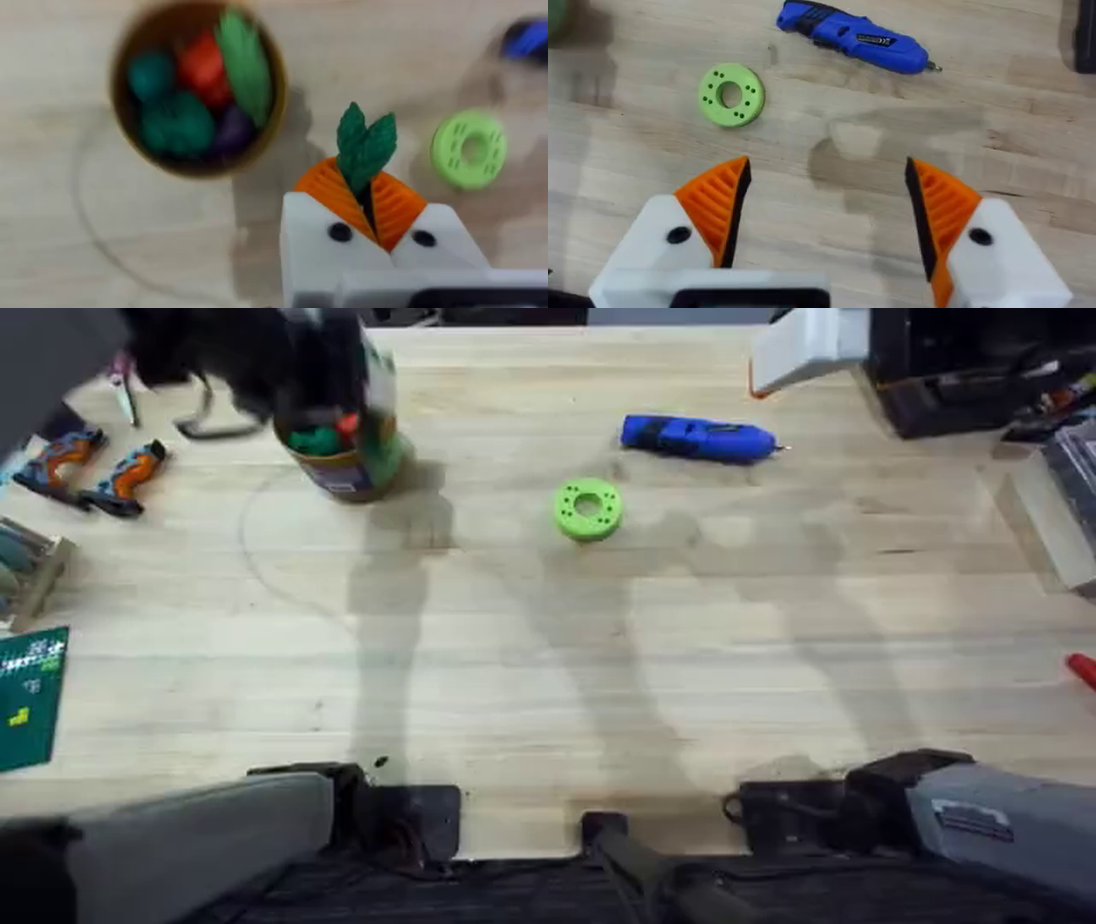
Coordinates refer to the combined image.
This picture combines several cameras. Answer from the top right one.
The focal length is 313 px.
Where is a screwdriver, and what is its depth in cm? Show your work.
Location: (853, 34)
Edges: (853, 57), (866, 18)
Size in pixels = √((866 - 853)² + (57 - 18)²) = 41 px
True size ≈ 5.2 cm
Depth = focal length × true size / size in pixels = 313 × 5.2 / 41 = 39.7 cm
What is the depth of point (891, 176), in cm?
44.7
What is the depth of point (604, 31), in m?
0.46
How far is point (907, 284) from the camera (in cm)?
45.3
